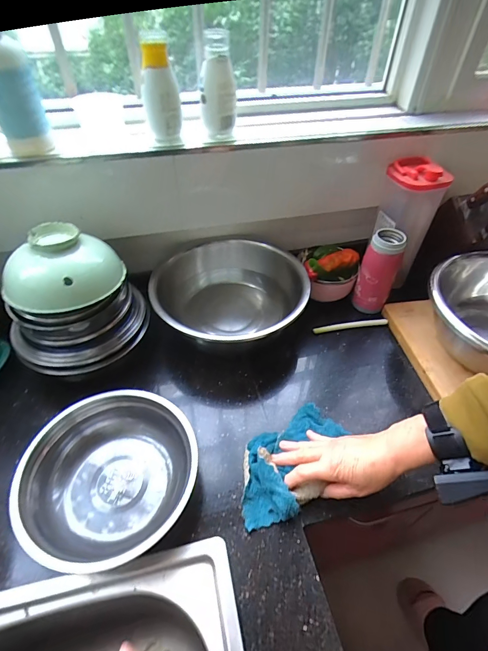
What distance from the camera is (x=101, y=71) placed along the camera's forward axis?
2.044 feet

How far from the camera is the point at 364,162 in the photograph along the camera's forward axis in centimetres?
71.0

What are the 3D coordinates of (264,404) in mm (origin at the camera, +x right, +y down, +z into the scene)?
(35, 132, 589)

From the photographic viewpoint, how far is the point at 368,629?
931 millimetres

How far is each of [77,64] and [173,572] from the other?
2.707 feet

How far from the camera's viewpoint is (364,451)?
444 millimetres

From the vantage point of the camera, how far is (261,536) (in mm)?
457

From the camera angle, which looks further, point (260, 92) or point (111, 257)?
point (260, 92)

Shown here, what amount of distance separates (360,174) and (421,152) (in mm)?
119

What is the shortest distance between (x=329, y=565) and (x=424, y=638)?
10.55 inches

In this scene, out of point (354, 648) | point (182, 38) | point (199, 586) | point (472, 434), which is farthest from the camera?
point (354, 648)

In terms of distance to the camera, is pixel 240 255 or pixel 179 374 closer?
pixel 179 374

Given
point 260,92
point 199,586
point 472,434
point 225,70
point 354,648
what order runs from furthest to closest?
1. point 354,648
2. point 260,92
3. point 225,70
4. point 199,586
5. point 472,434

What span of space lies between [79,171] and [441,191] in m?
0.633

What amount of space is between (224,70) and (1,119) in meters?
0.336

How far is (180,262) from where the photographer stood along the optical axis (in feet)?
2.162

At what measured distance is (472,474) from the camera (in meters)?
0.381

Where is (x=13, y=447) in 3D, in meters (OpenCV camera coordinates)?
(-0.347, 0.184, 0.531)

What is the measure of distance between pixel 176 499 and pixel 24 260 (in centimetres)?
38.4

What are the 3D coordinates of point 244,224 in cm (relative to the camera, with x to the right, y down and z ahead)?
(0.1, -20.8, 71.9)

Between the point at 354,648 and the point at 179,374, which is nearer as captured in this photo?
the point at 179,374

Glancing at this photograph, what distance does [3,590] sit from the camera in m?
0.404

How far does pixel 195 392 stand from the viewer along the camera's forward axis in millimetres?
610
